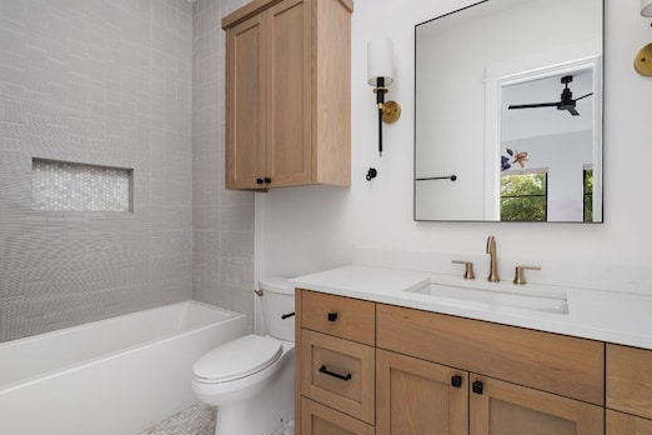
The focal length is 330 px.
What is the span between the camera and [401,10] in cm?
164

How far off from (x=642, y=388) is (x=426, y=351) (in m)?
0.51

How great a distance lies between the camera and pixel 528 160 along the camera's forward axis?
1287mm

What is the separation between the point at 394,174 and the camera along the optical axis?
1.67m

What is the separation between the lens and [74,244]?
2.10 metres

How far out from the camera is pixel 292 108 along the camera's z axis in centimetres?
168

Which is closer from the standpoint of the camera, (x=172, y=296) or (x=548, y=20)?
(x=548, y=20)

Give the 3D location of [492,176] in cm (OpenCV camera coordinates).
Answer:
(73, -18, 138)

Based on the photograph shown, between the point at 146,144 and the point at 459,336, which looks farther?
the point at 146,144

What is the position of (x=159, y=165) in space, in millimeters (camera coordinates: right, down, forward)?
(-1240, -389, 2508)

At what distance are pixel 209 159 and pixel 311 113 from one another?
4.15 feet

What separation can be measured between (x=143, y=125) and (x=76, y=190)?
24.2 inches

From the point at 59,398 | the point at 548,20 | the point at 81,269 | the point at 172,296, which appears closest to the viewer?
the point at 548,20

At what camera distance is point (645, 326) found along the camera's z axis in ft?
2.46

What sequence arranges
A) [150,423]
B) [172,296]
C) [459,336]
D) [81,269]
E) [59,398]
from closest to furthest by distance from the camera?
[459,336] < [59,398] < [150,423] < [81,269] < [172,296]

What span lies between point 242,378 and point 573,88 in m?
1.82

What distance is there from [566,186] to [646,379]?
0.73m

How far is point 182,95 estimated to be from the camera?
8.68 ft

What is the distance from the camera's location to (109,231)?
7.40 ft

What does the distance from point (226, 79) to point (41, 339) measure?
180 cm

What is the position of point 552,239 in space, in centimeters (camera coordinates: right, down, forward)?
(90, 9, 125)

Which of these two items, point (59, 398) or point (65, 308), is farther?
point (65, 308)

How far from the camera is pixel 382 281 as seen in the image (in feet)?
4.33
